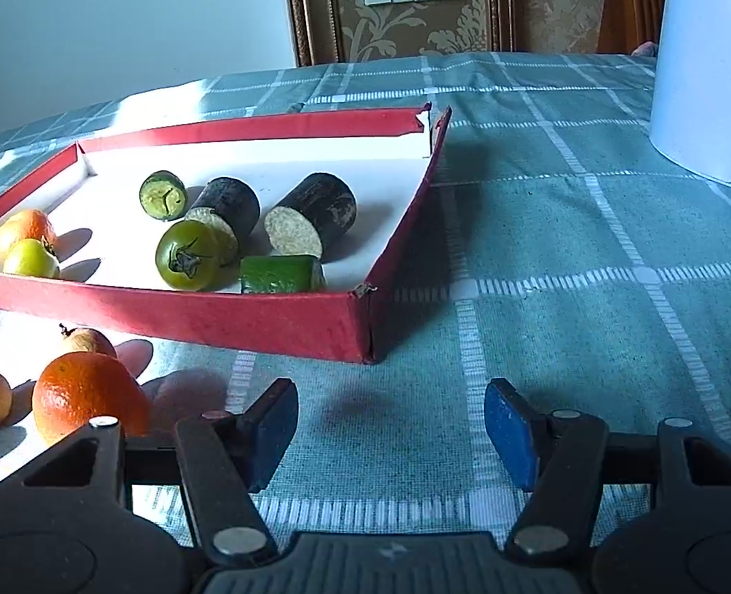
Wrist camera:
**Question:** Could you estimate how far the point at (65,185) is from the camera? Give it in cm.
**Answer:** ~37.9 centimetres

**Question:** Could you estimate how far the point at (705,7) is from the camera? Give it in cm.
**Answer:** ~23.6 centimetres

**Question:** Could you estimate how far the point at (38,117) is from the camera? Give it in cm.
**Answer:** ~82.1 centimetres

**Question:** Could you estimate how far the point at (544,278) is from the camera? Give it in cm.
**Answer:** ~22.2 centimetres

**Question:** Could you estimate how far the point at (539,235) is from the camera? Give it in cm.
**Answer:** ~25.1 centimetres

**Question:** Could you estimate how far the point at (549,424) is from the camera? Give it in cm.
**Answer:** ~9.1 centimetres

